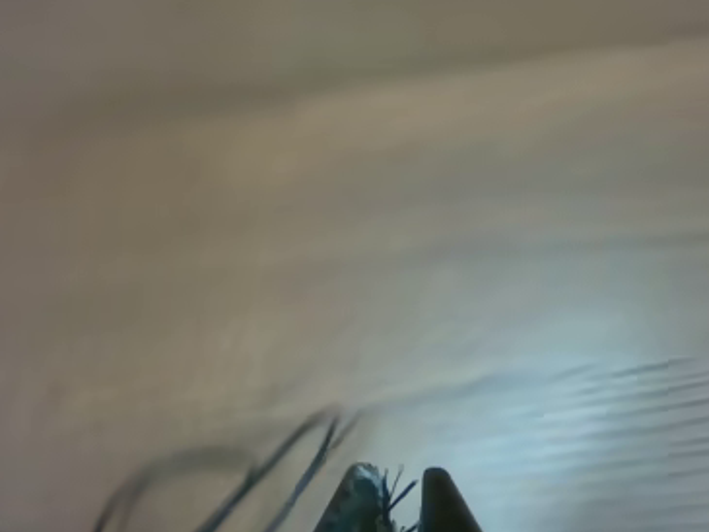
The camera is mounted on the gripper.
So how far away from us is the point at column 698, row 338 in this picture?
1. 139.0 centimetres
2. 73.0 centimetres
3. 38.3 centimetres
3
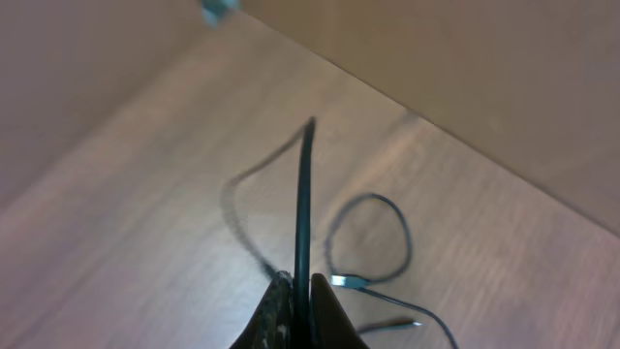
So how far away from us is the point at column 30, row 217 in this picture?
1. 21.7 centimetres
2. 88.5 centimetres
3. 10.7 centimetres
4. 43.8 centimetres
4
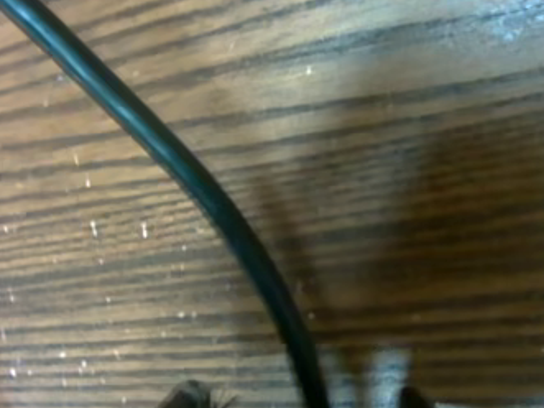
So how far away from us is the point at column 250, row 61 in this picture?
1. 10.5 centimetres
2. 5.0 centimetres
1
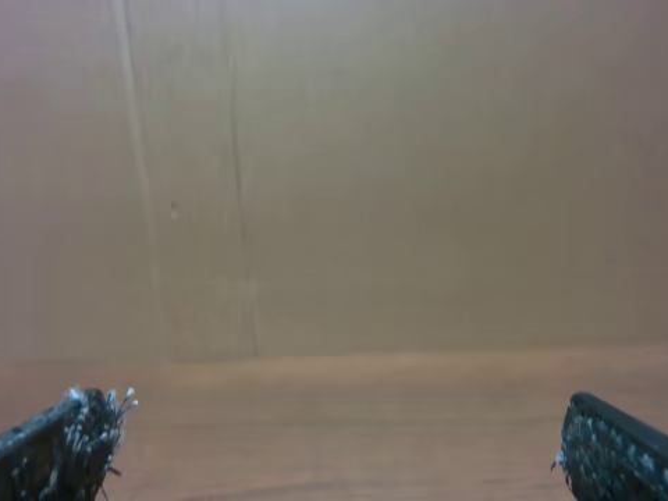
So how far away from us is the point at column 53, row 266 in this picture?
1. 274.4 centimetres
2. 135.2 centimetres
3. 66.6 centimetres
3
